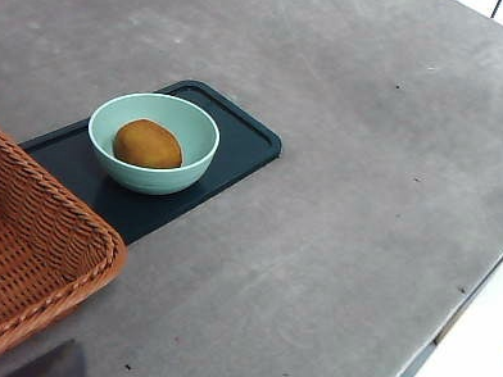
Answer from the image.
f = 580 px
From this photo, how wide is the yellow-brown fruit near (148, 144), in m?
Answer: around 0.062 metres
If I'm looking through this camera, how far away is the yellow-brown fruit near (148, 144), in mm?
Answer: around 553 millimetres
